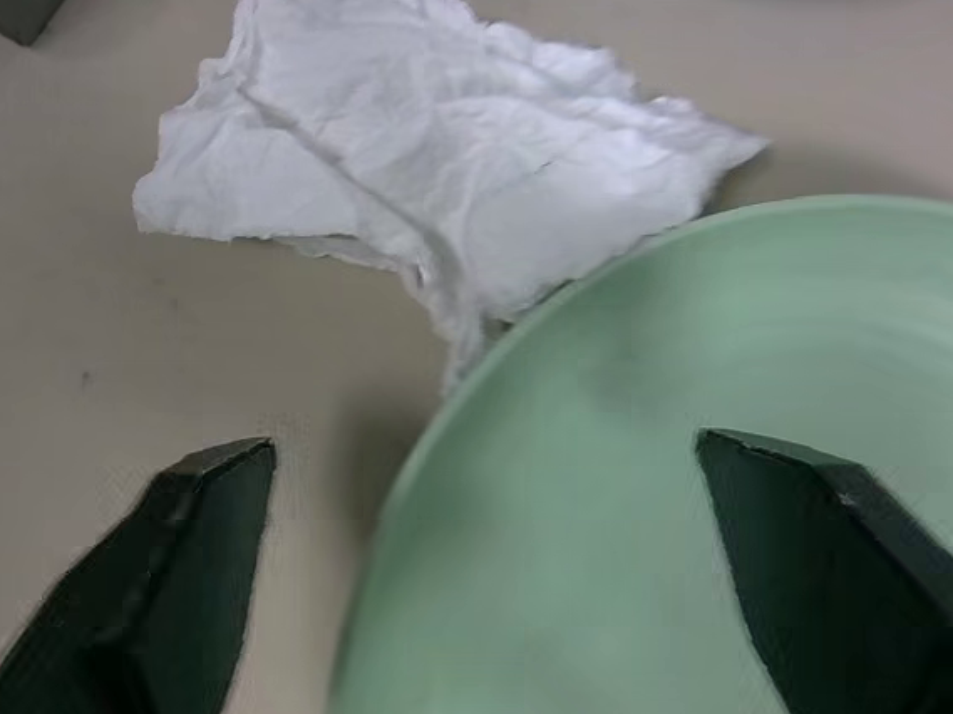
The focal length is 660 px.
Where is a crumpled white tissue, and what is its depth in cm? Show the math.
Pixel: (434, 143)
Edge pixels: (217, 58), (604, 261)
Apparent size = √((604 − 217)² + (261 − 58)²) = 437 px
True size ≈ 9.4 cm
Depth = focal length × true size ÷ apparent size = 660 × 9.4 ÷ 437 = 14.2 cm
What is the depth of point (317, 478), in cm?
13.0
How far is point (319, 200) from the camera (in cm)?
13.6
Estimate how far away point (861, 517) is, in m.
0.070
